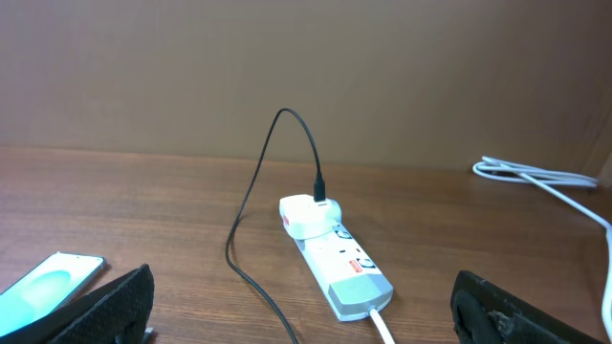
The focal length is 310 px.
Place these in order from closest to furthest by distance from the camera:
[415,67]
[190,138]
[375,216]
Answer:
[375,216]
[415,67]
[190,138]

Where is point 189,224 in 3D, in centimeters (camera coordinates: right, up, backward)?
(-15.9, -7.4, -43.6)

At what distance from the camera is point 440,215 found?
0.476 m

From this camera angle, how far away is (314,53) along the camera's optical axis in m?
0.555

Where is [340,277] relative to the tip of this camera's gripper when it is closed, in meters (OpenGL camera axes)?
(0.039, -0.074, -0.223)

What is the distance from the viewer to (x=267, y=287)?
336 mm

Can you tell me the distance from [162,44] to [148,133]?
0.601ft

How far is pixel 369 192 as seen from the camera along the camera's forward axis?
21.04 inches

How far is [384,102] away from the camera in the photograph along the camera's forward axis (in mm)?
584

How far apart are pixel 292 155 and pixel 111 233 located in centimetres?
34.9

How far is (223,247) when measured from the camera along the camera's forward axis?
391 mm

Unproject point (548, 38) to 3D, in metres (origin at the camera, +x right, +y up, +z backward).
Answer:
(0.415, 0.224, -0.519)

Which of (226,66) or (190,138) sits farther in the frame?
(190,138)

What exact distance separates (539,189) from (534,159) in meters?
0.077

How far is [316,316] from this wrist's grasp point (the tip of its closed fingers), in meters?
0.236

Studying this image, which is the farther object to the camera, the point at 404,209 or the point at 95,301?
the point at 404,209

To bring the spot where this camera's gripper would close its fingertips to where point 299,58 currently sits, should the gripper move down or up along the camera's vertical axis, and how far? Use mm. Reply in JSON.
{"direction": "up", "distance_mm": 238}

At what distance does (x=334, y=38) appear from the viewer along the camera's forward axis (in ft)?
1.776

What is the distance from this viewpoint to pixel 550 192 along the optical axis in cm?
54.6

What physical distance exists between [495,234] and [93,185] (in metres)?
0.639

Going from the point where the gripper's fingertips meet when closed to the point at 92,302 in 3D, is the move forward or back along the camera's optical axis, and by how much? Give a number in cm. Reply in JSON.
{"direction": "back", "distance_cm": 2.5}

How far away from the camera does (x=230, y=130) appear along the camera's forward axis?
0.628 m

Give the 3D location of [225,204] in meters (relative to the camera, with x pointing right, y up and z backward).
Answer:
(-0.121, -0.053, -0.483)

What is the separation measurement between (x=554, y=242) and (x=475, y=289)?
46.2 centimetres

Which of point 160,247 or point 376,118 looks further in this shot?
point 376,118

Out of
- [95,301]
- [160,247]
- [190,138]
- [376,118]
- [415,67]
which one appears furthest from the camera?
[190,138]

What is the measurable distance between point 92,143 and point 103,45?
21.4 cm
